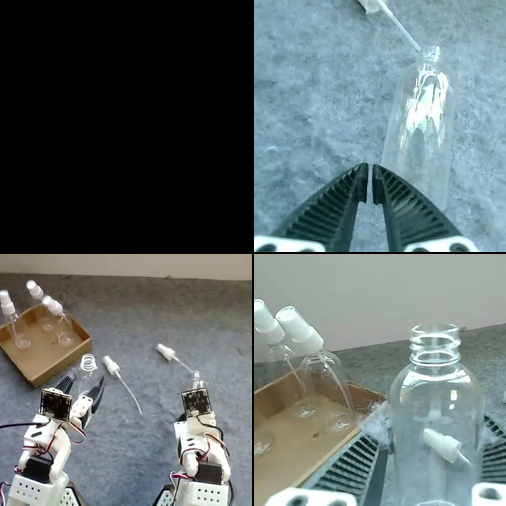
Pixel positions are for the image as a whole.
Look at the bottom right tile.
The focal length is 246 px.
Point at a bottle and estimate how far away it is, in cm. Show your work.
Pixel: (436, 418)
Edge pixels: (391, 420), (483, 420)
Size in the image = 483 − 391 = 92 px
Actual size ≈ 4.2 cm
Distance = focal length × actual size ÷ size in the image = 246 × 4.2 ÷ 92 = 11.2 cm
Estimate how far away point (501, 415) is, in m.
0.298
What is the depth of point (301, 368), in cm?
24.7
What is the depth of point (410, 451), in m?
0.113
